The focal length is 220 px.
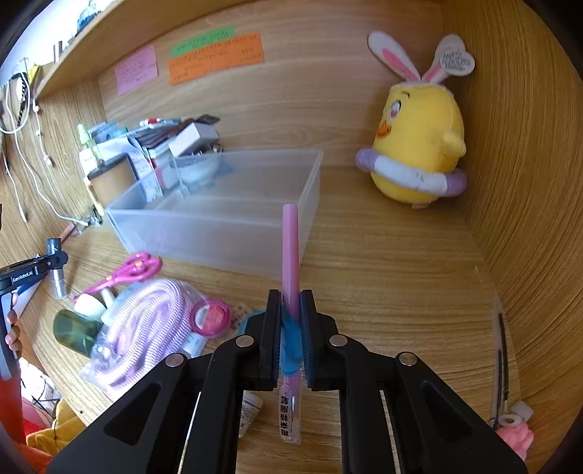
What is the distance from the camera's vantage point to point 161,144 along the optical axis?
0.351 m

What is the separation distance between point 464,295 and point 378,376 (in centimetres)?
18.1

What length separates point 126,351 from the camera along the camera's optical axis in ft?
0.423

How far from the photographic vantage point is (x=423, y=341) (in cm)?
14.7

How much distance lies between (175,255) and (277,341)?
0.215m

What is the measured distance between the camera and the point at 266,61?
29.8 centimetres

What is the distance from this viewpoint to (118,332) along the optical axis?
0.142m

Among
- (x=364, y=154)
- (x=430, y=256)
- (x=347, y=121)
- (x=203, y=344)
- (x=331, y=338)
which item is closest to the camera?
(x=331, y=338)

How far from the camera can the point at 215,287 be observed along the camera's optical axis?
21.8 cm

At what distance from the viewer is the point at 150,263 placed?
0.242 m

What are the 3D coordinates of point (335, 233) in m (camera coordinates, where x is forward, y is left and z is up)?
(0.261, -0.057, 0.010)

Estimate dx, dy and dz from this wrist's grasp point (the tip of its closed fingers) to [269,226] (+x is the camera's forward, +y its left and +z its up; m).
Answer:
(0.039, 0.014, 0.048)

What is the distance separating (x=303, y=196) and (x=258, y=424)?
0.183 metres

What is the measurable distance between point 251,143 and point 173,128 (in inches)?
6.58

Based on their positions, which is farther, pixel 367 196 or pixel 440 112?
pixel 367 196

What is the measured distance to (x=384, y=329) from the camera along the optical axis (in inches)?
6.42

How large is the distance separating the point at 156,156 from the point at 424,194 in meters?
0.441

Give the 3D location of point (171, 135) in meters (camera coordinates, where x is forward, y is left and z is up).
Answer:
(0.334, 0.209, 0.190)

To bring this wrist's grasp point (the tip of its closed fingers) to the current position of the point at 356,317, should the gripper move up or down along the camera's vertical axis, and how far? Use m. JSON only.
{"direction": "down", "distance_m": 0.027}

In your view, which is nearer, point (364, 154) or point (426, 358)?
point (426, 358)

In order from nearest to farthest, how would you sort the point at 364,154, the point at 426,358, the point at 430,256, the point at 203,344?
the point at 426,358 < the point at 203,344 < the point at 430,256 < the point at 364,154

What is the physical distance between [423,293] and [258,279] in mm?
164

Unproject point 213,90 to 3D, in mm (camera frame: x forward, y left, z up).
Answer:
(349, 143, 292)

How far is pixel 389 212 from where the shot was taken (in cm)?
28.2

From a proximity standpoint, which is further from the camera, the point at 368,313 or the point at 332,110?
the point at 332,110

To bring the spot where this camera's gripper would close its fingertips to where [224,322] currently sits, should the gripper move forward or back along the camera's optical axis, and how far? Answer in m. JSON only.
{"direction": "forward", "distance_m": 0.032}

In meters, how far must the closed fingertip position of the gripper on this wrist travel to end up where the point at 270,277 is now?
0.091
